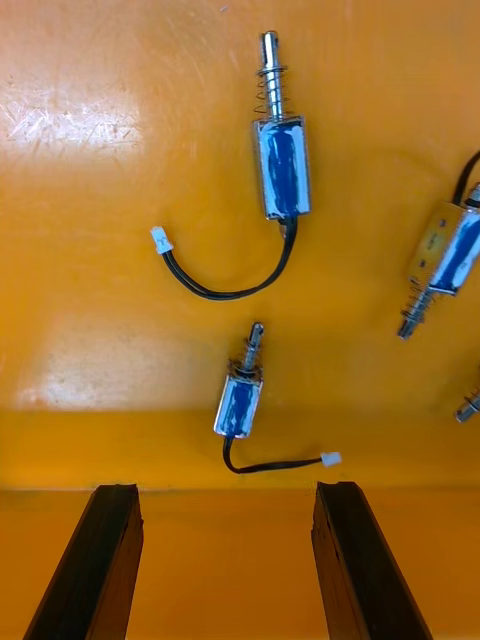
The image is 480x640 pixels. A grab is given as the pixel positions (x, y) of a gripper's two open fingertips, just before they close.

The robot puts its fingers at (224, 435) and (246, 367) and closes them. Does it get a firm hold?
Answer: No

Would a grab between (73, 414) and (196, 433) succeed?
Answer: No

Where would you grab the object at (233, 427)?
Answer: [[191, 398], [276, 407]]

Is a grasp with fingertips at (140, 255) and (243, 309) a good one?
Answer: No

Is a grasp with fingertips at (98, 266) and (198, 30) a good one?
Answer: No

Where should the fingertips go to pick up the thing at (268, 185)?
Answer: [[214, 157], [325, 221]]

